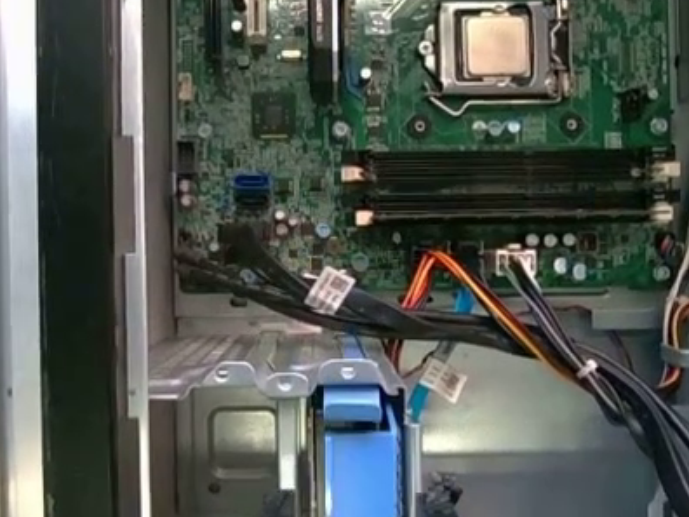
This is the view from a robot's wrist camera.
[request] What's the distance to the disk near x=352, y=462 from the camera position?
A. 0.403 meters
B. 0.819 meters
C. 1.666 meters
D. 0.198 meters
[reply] D
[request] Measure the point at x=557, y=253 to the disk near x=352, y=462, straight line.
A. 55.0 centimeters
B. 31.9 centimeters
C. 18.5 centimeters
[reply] C
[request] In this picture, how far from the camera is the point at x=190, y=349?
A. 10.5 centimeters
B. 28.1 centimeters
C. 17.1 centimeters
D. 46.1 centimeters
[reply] B
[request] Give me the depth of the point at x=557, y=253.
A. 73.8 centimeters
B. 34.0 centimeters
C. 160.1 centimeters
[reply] B
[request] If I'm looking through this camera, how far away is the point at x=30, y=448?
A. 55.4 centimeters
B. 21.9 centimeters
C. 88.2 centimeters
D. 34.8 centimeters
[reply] D
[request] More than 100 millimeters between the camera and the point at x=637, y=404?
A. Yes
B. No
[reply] A
